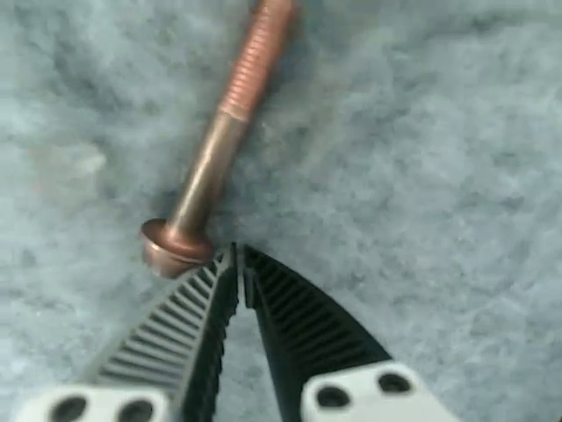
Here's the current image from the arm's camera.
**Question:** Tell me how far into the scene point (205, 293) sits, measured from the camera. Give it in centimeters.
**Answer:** 10.3 cm

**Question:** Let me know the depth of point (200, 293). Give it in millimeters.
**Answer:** 103 mm

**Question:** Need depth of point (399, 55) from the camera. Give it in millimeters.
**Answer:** 104 mm

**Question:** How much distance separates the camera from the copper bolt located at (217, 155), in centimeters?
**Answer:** 11.2 cm

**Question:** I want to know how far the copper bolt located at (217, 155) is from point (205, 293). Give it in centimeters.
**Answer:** 3.8 cm

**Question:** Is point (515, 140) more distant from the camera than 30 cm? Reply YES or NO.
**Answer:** NO

